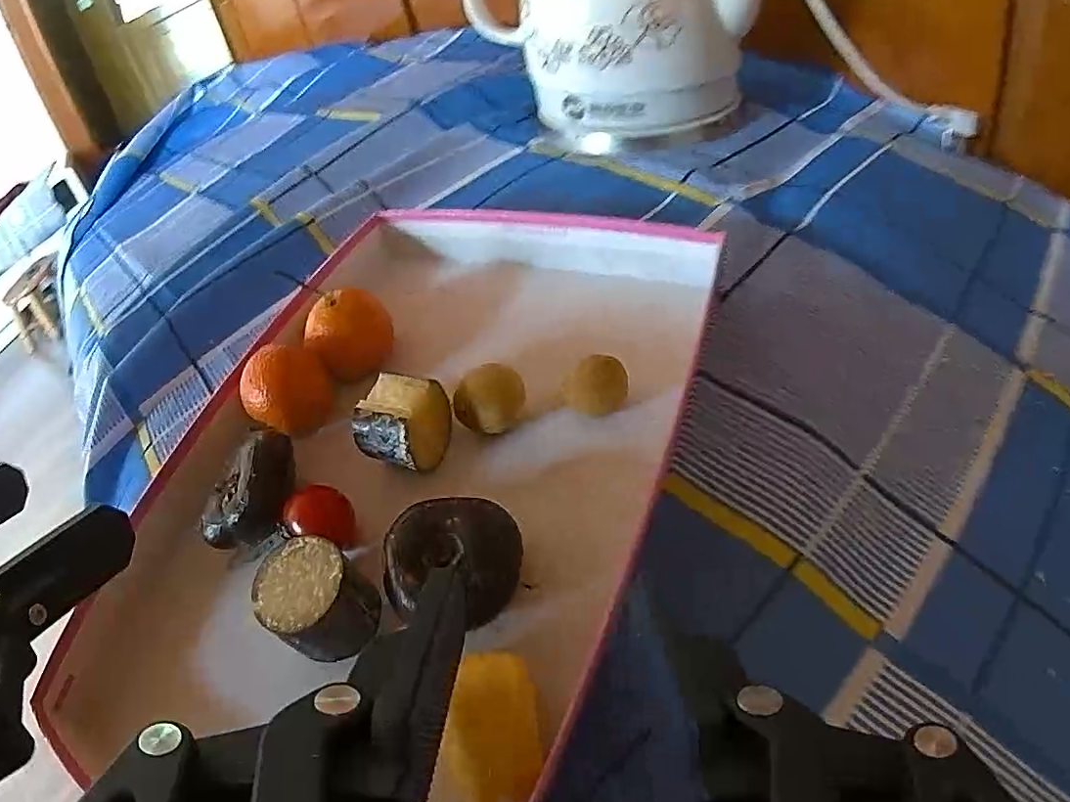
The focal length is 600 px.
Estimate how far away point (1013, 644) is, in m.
0.15
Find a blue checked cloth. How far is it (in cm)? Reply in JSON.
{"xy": [991, 476], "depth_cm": 18.5}
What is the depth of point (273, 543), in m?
0.21
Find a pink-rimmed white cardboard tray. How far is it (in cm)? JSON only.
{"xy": [529, 290], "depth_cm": 27.9}
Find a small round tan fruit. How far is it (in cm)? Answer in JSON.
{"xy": [491, 397], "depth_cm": 21.0}
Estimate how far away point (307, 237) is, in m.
0.34
